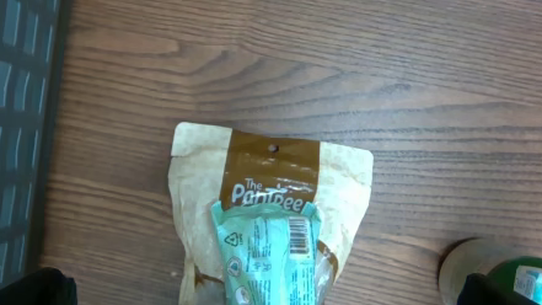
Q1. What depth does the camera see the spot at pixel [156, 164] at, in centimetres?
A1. approximately 31.4 centimetres

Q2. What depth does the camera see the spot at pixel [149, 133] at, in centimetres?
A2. approximately 31.4 centimetres

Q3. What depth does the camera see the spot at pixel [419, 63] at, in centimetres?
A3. approximately 31.6 centimetres

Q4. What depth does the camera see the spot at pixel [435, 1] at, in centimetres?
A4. approximately 31.7 centimetres

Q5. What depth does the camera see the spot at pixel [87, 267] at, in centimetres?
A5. approximately 31.3 centimetres

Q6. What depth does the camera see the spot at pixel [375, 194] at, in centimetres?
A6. approximately 31.5 centimetres

